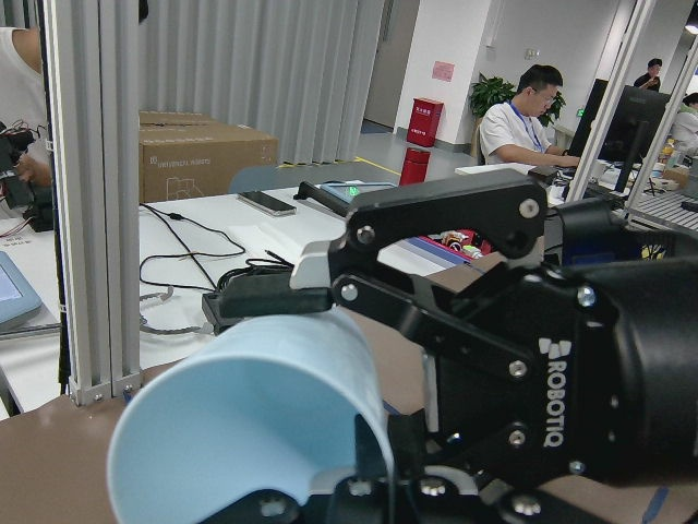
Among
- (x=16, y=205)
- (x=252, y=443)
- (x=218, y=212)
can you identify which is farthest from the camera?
(x=218, y=212)

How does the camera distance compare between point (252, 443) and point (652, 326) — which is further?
point (252, 443)

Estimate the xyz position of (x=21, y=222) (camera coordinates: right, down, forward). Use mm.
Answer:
(-680, -86, 1038)

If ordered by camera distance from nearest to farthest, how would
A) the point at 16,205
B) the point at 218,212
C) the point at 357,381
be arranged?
the point at 357,381, the point at 16,205, the point at 218,212

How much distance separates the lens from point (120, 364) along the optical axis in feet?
1.722

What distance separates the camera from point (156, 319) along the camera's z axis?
2.684 feet

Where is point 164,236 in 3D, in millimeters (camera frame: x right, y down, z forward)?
(-409, -60, 1103)

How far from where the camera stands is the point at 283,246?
3.777ft

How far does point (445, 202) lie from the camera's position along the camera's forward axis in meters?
0.152

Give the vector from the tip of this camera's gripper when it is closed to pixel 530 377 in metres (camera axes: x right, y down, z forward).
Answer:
(0.045, -0.021, 0.003)

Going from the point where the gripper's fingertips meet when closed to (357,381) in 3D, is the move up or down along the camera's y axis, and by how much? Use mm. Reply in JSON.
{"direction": "up", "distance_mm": 26}

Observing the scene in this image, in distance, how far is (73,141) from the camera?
404mm

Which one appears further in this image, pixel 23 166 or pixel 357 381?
pixel 23 166

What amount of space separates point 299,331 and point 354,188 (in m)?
1.455

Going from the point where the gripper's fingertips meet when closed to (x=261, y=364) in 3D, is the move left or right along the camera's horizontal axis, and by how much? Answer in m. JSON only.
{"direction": "left", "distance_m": 0.046}

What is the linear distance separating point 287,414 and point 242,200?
1.239 metres

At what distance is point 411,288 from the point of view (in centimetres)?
17.5

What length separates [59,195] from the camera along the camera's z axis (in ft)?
1.409

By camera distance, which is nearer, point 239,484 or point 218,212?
point 239,484

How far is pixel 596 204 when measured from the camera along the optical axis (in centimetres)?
23.7

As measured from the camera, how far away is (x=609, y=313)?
0.156 m

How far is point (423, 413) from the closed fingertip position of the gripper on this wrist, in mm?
28

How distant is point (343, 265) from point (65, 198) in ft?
1.164

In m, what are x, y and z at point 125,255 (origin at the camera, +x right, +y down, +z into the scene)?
(-0.214, -0.008, 0.481)

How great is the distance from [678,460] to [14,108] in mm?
1487

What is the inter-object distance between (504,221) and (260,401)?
0.109 metres

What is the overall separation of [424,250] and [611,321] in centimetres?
110.7
